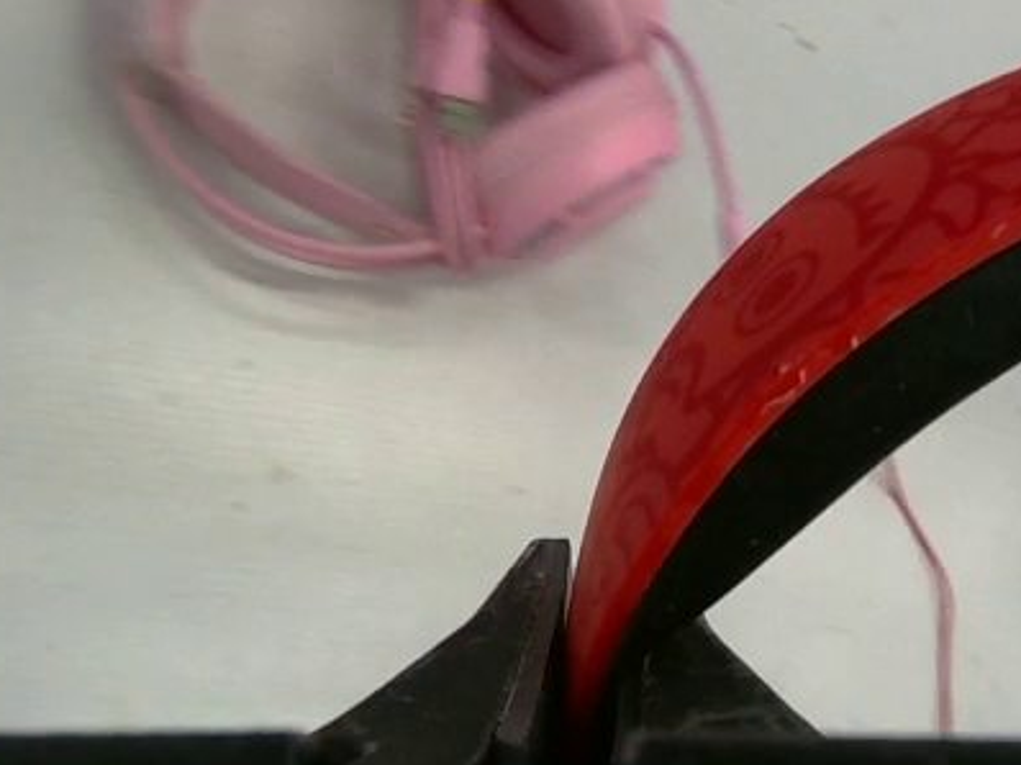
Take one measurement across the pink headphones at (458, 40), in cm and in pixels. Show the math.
Real span: about 19.9 cm
Edge pixels: (120, 57), (665, 30)
Apparent span = sqrt((665 - 120)^2 + (57 - 30)^2) = 546 px
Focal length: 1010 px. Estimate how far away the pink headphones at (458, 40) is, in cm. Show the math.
Distance from the camera = focal length * real span / apparent span = 1010 * 19.9 / 546 = 36.8 cm
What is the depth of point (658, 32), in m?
0.400
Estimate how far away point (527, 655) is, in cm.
9.7
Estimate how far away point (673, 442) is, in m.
0.090
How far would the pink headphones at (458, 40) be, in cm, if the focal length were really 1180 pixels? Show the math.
Distance from the camera = focal length * real span / apparent span = 1180 * 19.9 / 546 = 43.0 cm
